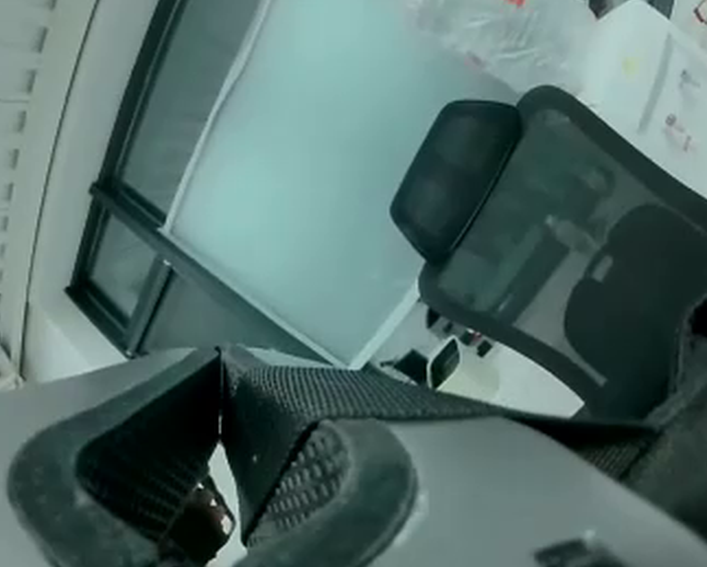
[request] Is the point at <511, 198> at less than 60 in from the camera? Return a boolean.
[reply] True
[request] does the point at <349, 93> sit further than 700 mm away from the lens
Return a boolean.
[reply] True
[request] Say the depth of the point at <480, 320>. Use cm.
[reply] The camera is 76.6 cm from the point at <480, 320>.
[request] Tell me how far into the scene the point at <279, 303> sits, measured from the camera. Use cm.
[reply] 163.4 cm, roughly.
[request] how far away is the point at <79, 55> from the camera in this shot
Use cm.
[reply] The camera is 93.9 cm from the point at <79, 55>.
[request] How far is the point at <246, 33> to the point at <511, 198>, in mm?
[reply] Approximately 1394 mm.
